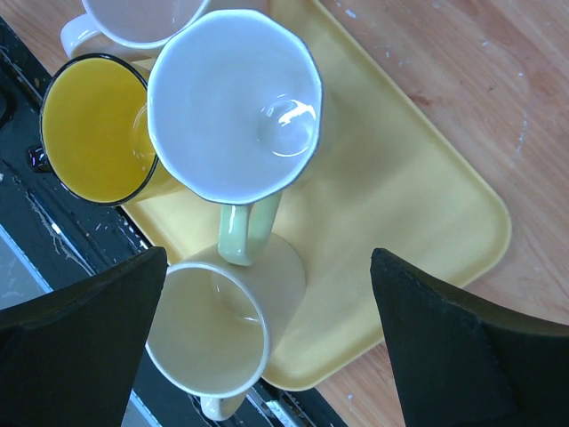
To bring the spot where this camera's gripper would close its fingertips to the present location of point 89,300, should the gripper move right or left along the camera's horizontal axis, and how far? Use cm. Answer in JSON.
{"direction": "left", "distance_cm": 4.4}

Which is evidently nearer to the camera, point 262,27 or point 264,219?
point 262,27

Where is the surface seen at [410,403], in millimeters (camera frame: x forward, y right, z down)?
(106, 40, 59)

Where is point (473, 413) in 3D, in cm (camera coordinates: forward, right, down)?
(7.4, 4.1, 4.4)

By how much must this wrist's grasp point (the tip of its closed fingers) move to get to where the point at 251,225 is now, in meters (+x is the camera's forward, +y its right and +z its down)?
(0.031, -0.010, -0.012)

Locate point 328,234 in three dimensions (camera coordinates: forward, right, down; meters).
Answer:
(0.261, 0.035, 0.017)

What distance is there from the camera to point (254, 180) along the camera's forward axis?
170mm

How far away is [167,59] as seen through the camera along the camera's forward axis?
15.6cm

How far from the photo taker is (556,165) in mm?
216

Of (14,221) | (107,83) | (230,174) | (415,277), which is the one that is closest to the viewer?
(415,277)

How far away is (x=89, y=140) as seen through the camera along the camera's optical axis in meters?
0.24

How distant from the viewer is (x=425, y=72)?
22.9 centimetres

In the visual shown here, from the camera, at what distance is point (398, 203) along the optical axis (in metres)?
0.24

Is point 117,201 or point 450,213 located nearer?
point 117,201

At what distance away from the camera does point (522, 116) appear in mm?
218

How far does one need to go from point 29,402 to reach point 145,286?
5.8cm

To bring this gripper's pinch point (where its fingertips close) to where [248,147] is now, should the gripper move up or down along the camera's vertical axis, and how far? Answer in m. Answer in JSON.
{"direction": "up", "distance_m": 0.057}

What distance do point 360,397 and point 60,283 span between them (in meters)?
0.30

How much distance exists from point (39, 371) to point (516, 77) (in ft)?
0.89

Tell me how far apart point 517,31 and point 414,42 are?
0.197ft

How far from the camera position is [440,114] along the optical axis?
23.1 cm

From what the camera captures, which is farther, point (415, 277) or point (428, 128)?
point (428, 128)

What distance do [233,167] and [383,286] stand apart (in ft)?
0.31

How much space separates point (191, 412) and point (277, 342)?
0.592 ft

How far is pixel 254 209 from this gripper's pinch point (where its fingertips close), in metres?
0.04

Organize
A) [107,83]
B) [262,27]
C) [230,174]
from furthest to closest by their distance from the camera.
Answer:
1. [107,83]
2. [230,174]
3. [262,27]

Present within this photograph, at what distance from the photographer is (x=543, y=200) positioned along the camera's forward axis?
22.1 cm
